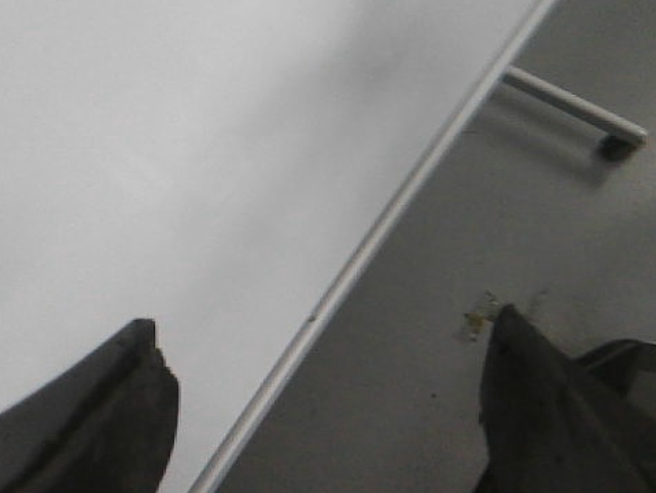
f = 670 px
The front-to-back separation from the point at [28, 471] back to the point at [286, 363] is 357mm.
The depth offset of the point at [430, 47] relative to the point at [314, 47] is 64mm.
The camera is separated from the point at [449, 199] by 1192mm.
